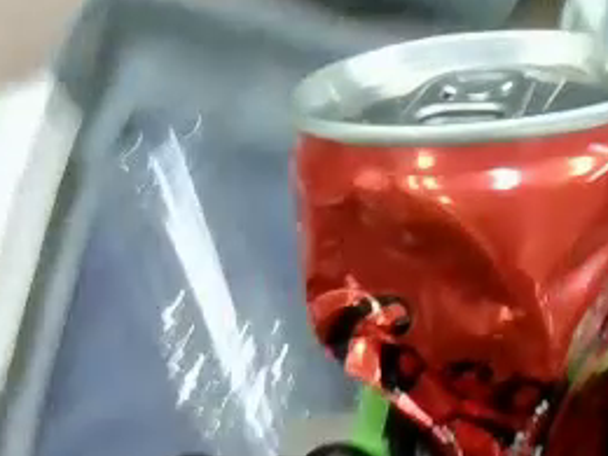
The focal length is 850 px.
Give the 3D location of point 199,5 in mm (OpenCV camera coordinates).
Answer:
(-52, -106, 400)

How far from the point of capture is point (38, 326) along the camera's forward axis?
1.442 feet

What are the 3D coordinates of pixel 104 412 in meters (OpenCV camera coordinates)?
(-0.109, 0.099, 0.444)

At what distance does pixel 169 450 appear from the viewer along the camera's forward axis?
0.443 metres

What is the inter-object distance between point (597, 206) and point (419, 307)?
0.026 m

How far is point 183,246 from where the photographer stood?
0.468 meters

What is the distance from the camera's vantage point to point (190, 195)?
47.5 cm

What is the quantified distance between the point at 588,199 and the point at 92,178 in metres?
0.397

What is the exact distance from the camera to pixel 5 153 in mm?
382

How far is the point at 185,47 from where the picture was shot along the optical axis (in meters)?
0.448

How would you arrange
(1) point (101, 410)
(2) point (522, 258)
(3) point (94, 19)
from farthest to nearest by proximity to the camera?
(1) point (101, 410) → (3) point (94, 19) → (2) point (522, 258)

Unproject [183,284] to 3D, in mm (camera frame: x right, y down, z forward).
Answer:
(-67, 31, 464)

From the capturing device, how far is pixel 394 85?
0.429ft

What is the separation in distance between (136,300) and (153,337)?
0.022 meters

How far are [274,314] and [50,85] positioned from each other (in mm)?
173

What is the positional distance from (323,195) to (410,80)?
3.2cm

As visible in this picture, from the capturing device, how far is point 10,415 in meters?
0.429

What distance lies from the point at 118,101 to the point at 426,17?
7.20 inches

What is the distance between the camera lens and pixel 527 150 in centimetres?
9.7

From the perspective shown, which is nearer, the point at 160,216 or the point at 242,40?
the point at 242,40

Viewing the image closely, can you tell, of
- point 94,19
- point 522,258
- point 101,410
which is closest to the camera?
point 522,258

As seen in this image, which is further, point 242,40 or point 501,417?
point 242,40
